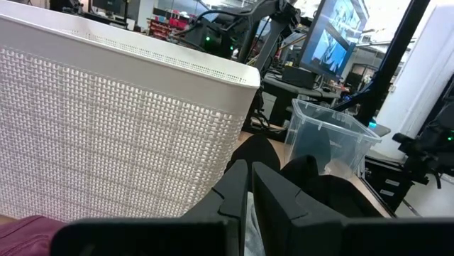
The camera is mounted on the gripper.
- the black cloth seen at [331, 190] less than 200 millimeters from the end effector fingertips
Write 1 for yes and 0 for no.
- 0
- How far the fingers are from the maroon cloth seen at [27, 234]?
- Roughly 246 millimeters.
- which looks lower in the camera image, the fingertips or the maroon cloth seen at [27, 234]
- The maroon cloth seen at [27, 234].
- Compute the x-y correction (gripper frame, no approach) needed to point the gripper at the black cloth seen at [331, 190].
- 184 millimeters to the right; 202 millimeters down.
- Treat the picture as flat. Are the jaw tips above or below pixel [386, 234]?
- Above.
